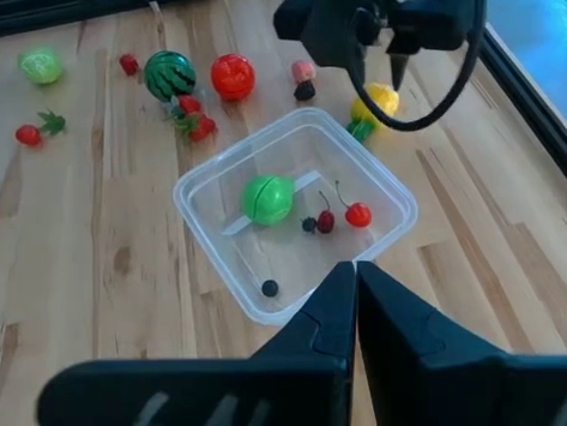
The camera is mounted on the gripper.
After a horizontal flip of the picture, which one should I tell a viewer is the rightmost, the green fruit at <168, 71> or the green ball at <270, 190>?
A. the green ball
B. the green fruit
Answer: B. the green fruit
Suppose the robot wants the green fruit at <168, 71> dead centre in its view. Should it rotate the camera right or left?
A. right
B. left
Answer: B. left
